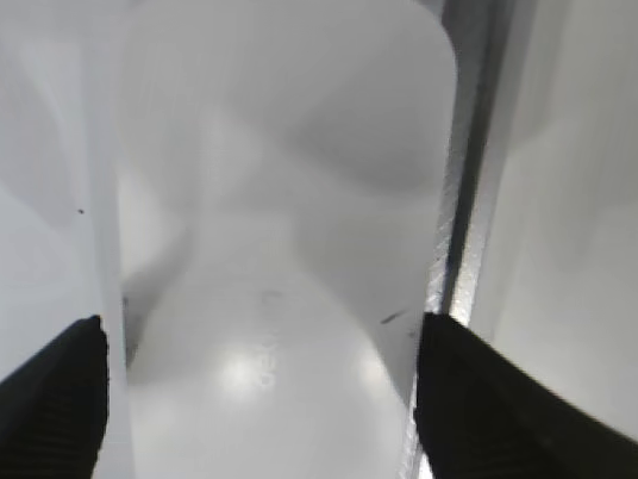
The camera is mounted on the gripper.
lens-to-eraser at x=280, y=265 distance (cm): 11
